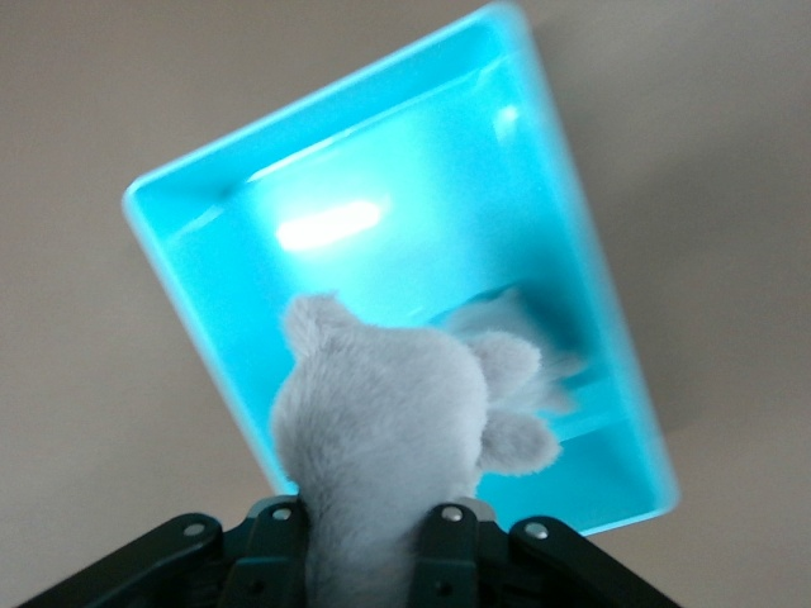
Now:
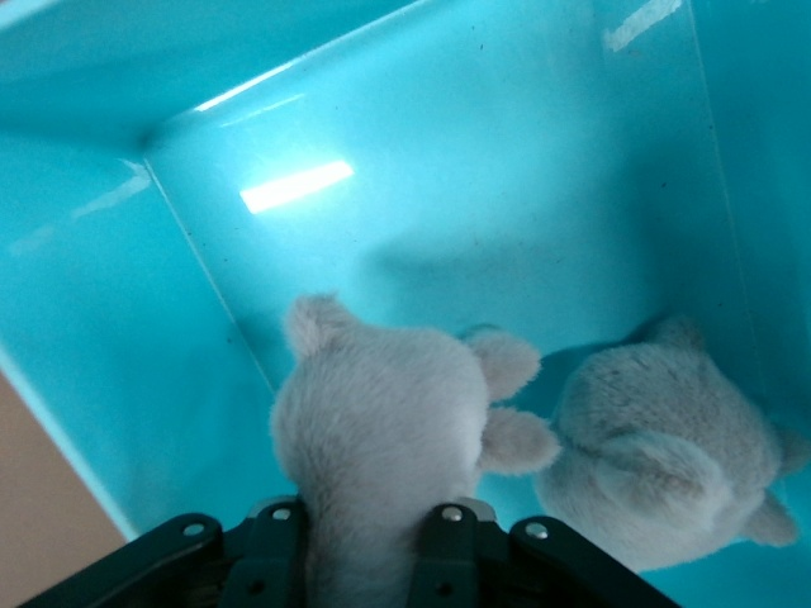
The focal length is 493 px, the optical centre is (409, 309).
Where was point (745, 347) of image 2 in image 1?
[560, 307]
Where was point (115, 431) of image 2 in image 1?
[212, 325]
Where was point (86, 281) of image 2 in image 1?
[199, 260]
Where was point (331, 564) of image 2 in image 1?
on the gripper
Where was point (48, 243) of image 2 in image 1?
[186, 242]
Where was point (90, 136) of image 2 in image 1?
[200, 193]
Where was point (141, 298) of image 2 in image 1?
[221, 271]
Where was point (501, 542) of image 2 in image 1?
on the gripper
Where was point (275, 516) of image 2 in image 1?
on the gripper
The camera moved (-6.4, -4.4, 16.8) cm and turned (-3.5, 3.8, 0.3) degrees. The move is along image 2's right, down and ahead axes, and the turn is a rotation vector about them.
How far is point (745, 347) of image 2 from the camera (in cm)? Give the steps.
In image 1: (560, 307)
Lens distortion: small
With the camera's turn undone = (560, 307) rotated by (3.5, -3.8, -0.3) degrees = (525, 276)
Disparity in x = 525 - 745 = -220 px
Pixels from centre = 525 - 409 = 116 px
Depth = (focal length * move right - pixels from centre * move ahead) / disparity = (493 * (-6.4) - 116 * 16.8) / (-220) = (-3155.2 - 1948.8) / (-220) = -5104 / (-220) = 23.2 cm
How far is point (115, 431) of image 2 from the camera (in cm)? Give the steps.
In image 1: (212, 325)
Lens distortion: small
With the camera's turn undone = (212, 325) rotated by (3.5, -3.8, -0.3) degrees = (173, 296)
Disparity in y = 296 - 431 = -135 px
Pixels from centre = 296 - 309 = -13 px
Depth = (focal length * move down - pixels from centre * move ahead) / disparity = (493 * (-4.4) - (-13) * 16.8) / (-135) = (-2169.2 - (-218.4)) / (-135) = -1950.8 / (-135) = 14.5 cm
